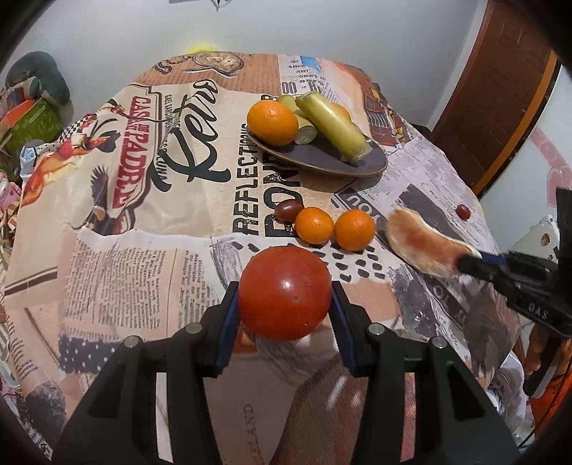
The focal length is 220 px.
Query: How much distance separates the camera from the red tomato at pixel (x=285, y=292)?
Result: 3.5 inches
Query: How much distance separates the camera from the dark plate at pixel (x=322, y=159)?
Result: 10.2 inches
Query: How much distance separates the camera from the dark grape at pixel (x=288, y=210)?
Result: 7.6 inches
